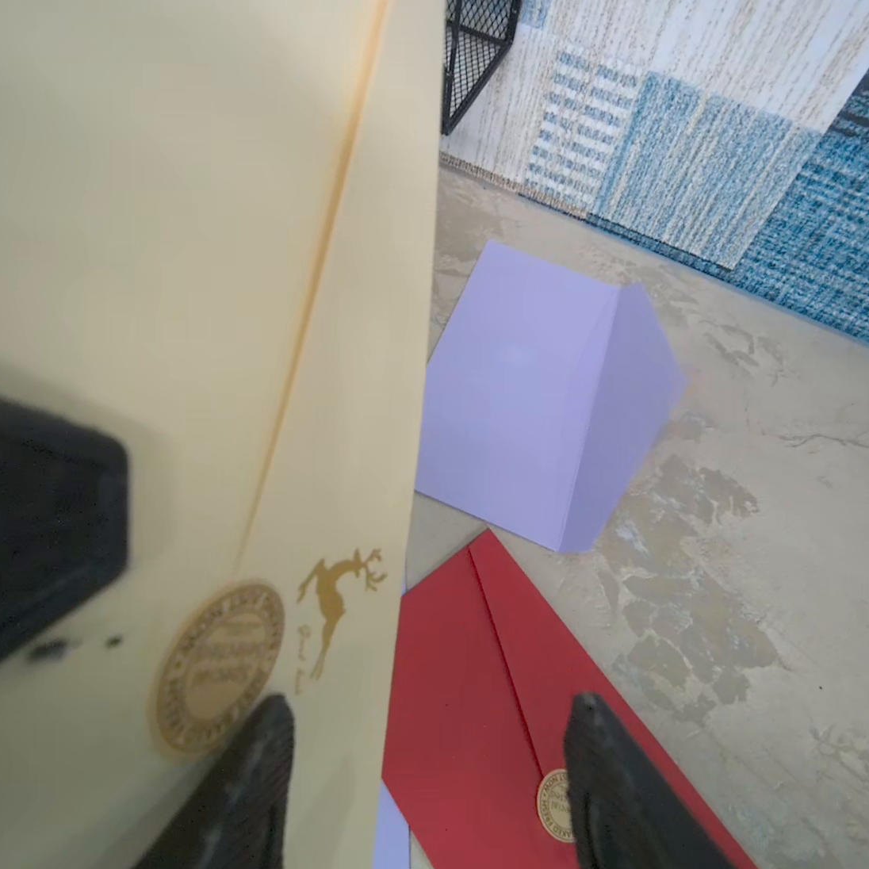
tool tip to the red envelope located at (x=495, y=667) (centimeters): 17.9
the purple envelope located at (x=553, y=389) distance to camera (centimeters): 36.0
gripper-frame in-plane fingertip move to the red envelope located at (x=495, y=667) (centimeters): 3.0 to the right; 12.5 down
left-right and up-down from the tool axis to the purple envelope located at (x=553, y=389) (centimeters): 8.0 to the right; 4.9 down
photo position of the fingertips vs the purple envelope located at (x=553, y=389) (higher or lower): lower
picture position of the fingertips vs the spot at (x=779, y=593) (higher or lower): lower
